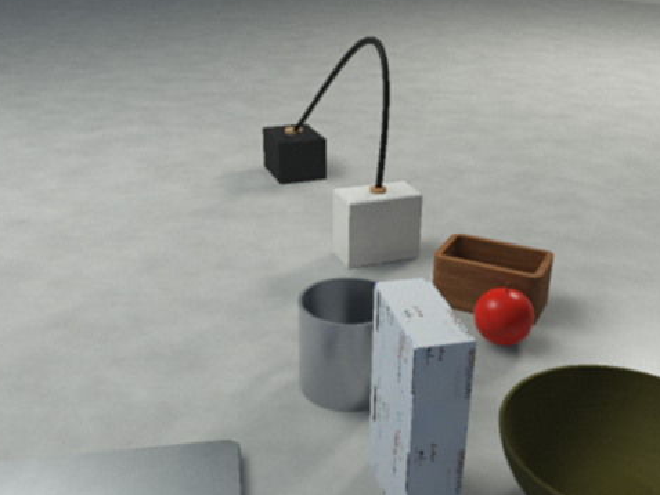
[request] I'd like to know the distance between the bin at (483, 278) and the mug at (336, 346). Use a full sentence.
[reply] The Euclidean distance from the bin at (483, 278) to the mug at (336, 346) measures 23.1 cm.
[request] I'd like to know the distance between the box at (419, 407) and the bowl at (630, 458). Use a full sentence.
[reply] The Euclidean distance from the box at (419, 407) to the bowl at (630, 458) measures 22.5 cm.
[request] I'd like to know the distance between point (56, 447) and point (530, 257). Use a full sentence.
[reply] The Euclidean distance from point (56, 447) to point (530, 257) measures 51.6 cm.
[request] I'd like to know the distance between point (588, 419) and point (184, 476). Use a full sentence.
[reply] The Euclidean distance from point (588, 419) to point (184, 476) measures 32.3 cm.
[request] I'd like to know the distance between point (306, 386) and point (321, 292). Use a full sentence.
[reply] The Euclidean distance from point (306, 386) to point (321, 292) measures 8.8 cm.
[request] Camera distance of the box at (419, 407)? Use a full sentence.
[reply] By my estimate, the box at (419, 407) is 46.6 cm from the camera.
